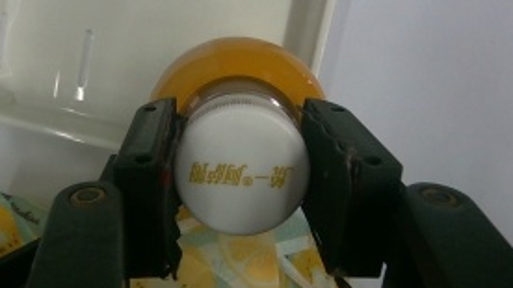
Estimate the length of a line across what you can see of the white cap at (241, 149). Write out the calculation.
True size ~ 3.2 cm
Opposite edges: (241, 95), (241, 233)
Size in the image = 233 - 95 = 138 px
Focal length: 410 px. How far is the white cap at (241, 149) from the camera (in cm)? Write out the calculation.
Depth = focal length * true size / size in the image = 410 * 3.2 / 138 = 9.5 cm
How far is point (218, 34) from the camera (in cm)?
24.3
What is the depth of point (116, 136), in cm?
23.8
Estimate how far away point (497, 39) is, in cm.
23.6
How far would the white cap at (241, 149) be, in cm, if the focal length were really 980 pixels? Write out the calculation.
Depth = focal length * true size / size in the image = 980 * 3.2 / 138 = 22.7 cm
